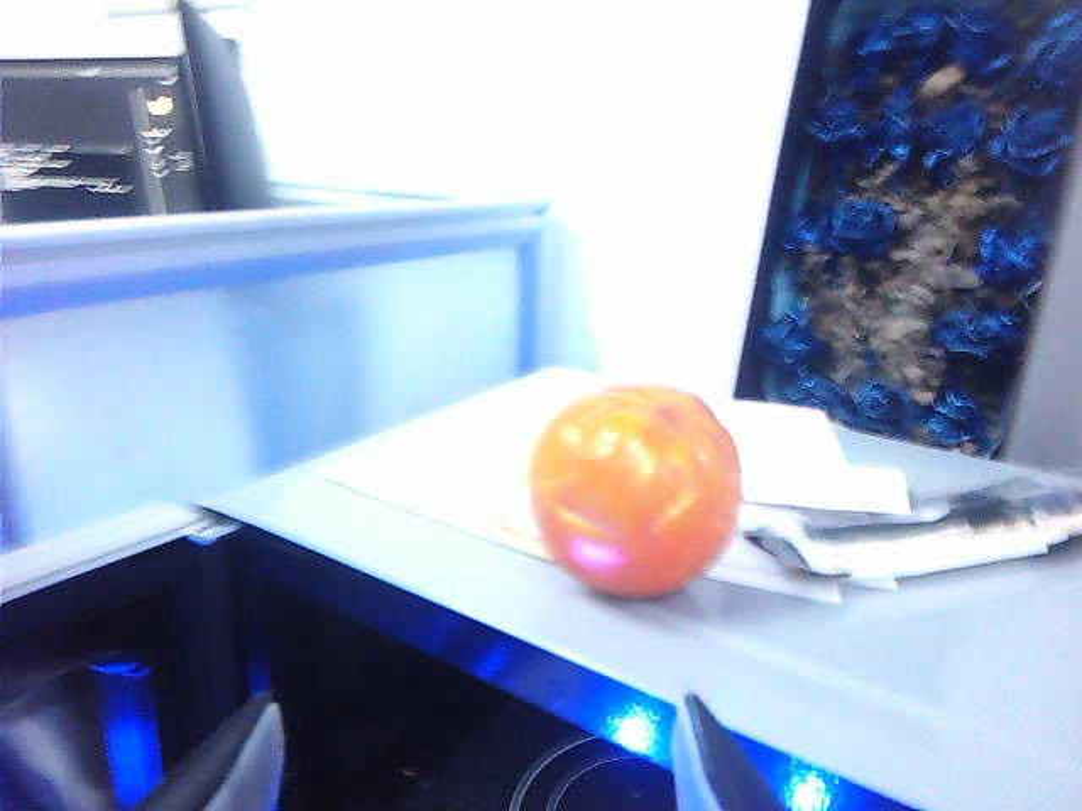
Operator: Exceeds 20 centimeters in width: the orange? (yes/no)
Robot: no
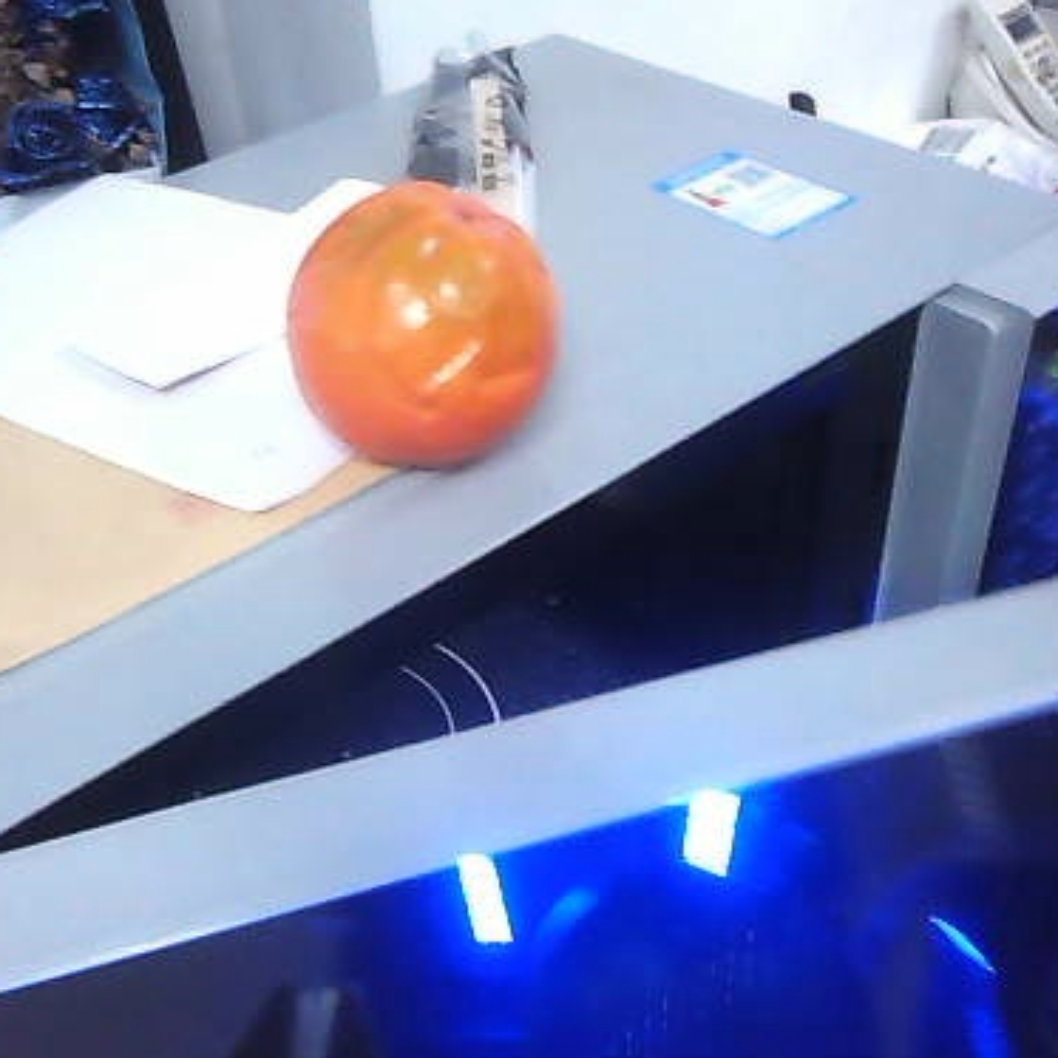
Operator: Exceeds 5 centimeters in width: the small shiny orange? (yes/no)
Robot: yes
